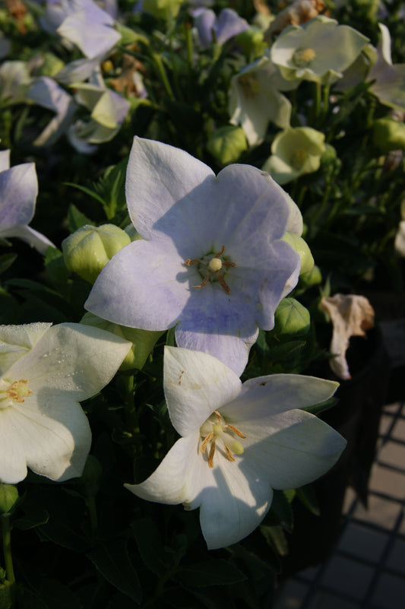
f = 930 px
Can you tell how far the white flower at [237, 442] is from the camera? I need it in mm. 246 mm
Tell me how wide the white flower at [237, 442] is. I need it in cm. 5.7 cm
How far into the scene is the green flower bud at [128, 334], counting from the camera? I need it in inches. 9.3 in
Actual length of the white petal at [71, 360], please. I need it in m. 0.032 m
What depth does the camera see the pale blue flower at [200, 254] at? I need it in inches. 10.1 in
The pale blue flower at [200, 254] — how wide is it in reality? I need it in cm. 5.9 cm
